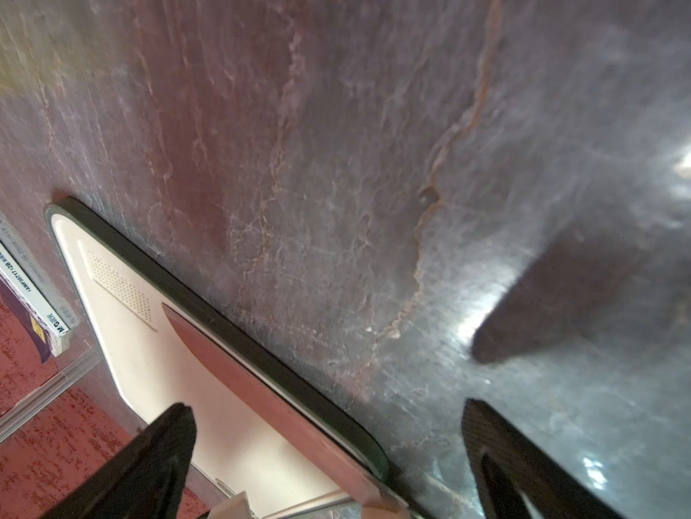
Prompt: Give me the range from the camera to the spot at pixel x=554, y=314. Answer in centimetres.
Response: 8.6 cm

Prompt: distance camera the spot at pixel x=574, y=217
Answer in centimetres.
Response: 7.2 cm

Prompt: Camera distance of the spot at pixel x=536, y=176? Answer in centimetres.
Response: 7.0 cm

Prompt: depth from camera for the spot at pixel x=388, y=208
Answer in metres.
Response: 0.090 m

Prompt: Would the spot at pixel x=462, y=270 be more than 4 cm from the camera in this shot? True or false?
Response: true

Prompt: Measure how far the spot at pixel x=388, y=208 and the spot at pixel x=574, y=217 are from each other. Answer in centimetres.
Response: 4.4 cm

